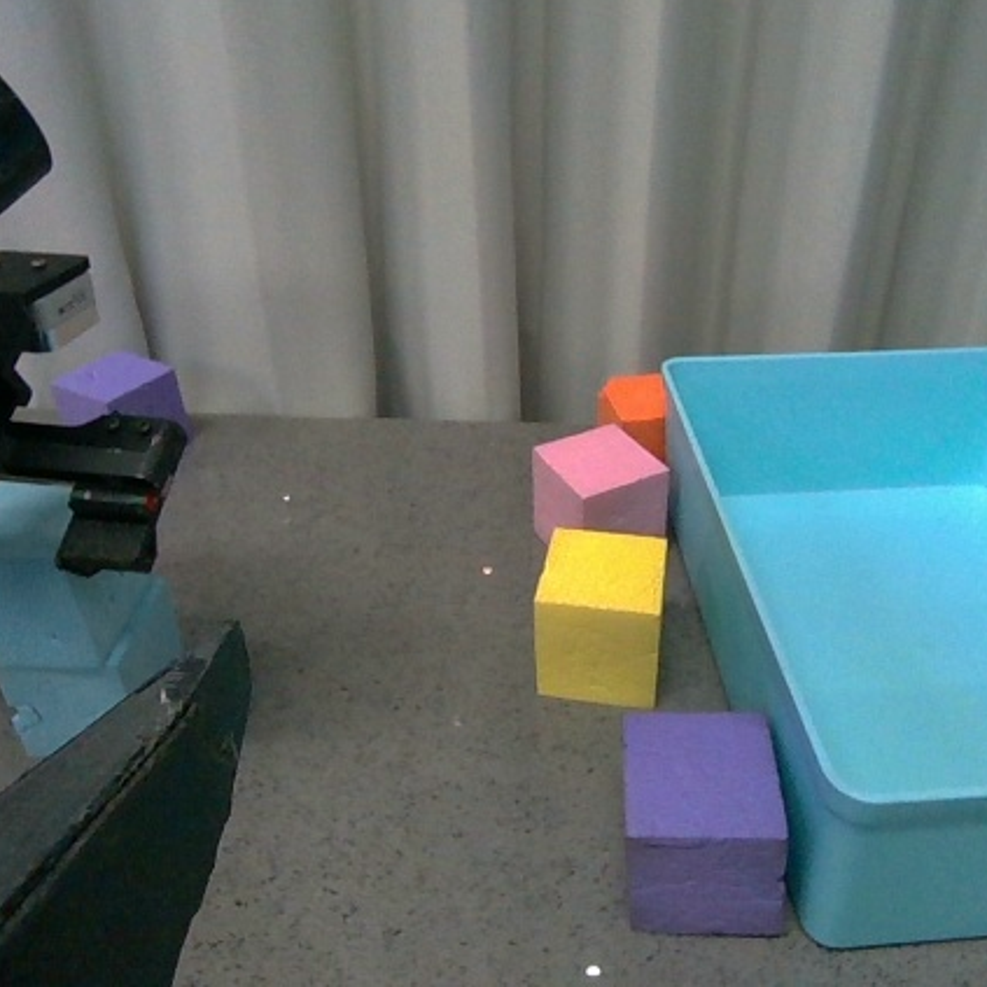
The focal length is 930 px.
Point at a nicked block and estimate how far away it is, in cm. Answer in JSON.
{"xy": [703, 799], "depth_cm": 33.8}
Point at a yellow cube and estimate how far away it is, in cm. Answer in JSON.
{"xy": [598, 600], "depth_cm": 42.6}
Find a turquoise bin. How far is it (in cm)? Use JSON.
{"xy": [885, 509], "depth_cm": 59.4}
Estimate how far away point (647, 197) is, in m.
0.634
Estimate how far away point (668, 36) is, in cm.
57.9
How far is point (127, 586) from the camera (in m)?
0.408
